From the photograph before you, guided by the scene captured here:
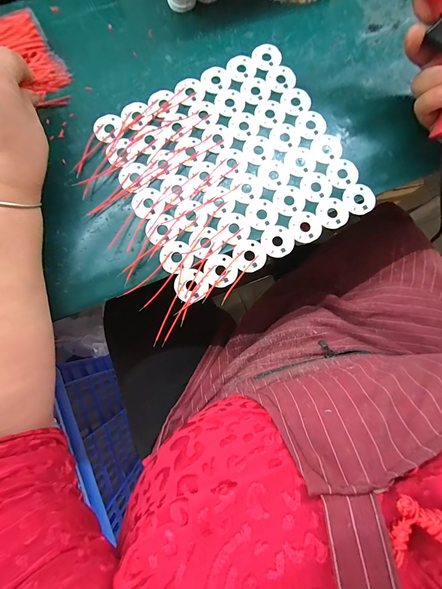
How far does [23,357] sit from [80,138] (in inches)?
8.59

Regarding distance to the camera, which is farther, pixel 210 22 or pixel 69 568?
pixel 210 22

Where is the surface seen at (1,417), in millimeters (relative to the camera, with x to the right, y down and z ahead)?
(-147, 83, 190)

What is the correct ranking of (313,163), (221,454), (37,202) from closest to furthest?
(221,454)
(37,202)
(313,163)

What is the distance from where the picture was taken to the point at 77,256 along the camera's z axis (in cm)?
26.9

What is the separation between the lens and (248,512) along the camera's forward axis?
0.15 metres

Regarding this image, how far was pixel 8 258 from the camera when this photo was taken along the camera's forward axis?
8.48 inches

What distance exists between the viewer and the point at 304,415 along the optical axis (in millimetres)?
196

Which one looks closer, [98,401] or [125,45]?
[125,45]

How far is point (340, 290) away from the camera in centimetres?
40.7

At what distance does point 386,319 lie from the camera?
362 millimetres

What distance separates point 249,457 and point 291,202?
0.22m

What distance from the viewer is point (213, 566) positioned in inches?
5.46

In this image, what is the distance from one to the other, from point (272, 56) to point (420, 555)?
1.384 ft

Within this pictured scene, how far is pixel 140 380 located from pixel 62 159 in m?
0.28

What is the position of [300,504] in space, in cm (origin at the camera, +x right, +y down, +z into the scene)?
(4.2, 11.2, 15.1)

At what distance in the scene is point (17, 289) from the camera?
0.706ft

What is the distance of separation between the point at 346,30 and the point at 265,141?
6.60 inches

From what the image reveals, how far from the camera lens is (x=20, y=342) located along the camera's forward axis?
207 millimetres

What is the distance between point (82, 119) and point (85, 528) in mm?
348

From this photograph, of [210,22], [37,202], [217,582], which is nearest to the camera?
[217,582]

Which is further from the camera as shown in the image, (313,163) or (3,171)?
(313,163)

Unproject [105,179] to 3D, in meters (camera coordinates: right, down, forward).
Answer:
(-0.113, -0.113, 0.279)
